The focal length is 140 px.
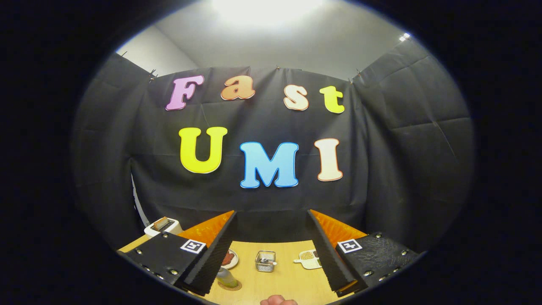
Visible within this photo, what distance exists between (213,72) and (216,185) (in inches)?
37.60

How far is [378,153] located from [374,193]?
0.289 m

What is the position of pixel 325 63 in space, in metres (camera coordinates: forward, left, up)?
(1.123, -0.575, 1.220)

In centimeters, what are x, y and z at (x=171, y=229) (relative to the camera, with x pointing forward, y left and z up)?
(42.5, 48.2, -38.5)

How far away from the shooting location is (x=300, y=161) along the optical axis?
0.794 metres

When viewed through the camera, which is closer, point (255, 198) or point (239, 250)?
point (239, 250)

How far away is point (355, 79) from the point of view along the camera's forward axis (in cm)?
82.1

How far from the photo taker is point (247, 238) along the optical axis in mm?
716

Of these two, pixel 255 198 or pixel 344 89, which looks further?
pixel 344 89

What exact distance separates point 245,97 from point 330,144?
637 mm

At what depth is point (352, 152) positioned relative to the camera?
2.646 ft

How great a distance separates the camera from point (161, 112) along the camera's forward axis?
713 millimetres

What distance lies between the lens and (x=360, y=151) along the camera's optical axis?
0.791 meters

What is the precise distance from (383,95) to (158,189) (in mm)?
1613

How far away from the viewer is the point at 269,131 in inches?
31.09

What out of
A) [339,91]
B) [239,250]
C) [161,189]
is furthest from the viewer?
[339,91]

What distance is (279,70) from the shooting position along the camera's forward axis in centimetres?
84.9

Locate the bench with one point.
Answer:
(284, 284)
